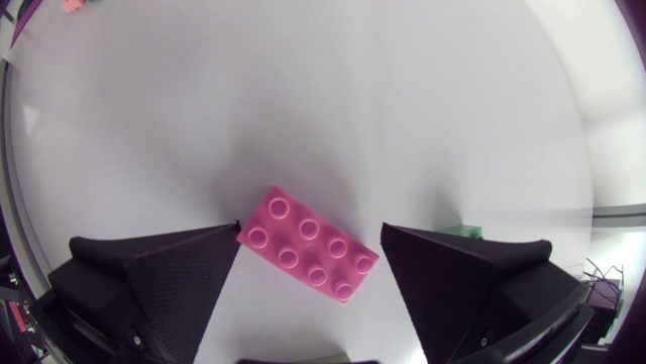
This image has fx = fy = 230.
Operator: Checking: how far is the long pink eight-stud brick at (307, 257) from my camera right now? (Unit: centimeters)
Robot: Estimated at 9.8 centimeters.
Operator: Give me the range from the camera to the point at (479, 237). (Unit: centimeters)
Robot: 11.6 centimeters from the camera.
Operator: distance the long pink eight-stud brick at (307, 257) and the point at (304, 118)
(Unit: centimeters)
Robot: Around 7.3 centimeters, point to point.
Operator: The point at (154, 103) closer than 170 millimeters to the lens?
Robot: yep
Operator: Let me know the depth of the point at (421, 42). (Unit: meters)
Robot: The camera is 0.148 meters from the point at (421, 42).
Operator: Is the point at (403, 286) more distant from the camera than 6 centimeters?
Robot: yep
